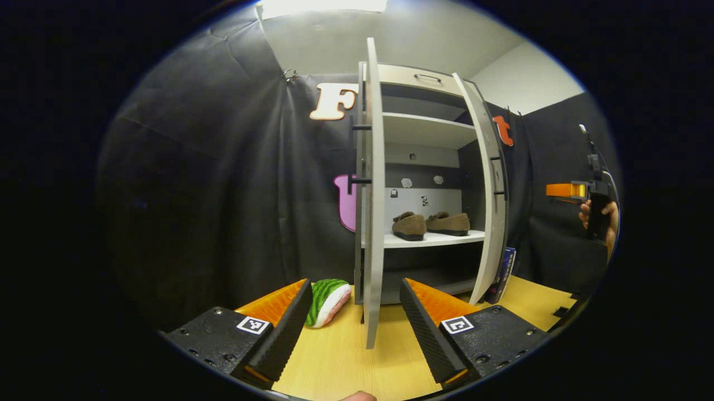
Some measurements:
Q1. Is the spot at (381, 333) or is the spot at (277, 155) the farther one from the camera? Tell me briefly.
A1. I think the spot at (277, 155).

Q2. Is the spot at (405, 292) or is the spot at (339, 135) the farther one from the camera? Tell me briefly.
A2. I think the spot at (339, 135).

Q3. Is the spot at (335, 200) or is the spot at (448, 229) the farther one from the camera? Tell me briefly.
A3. I think the spot at (335, 200).

